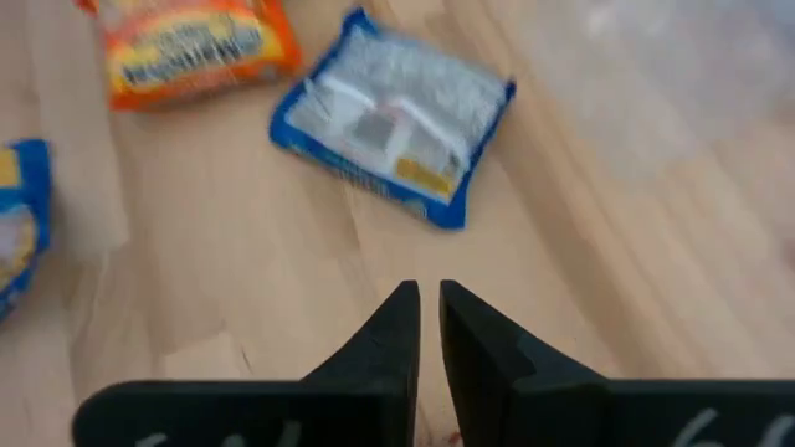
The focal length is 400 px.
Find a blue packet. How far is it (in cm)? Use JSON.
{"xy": [391, 118], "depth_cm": 26.0}
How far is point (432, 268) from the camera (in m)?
0.253
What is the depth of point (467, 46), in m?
0.310
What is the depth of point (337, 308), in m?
0.245
